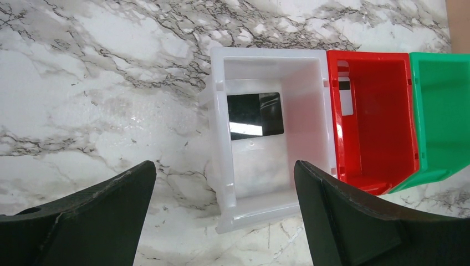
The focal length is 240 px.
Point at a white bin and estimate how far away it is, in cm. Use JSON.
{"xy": [250, 179], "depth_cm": 29.6}
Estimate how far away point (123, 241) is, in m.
0.105
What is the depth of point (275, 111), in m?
0.306
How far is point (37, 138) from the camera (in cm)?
22.8
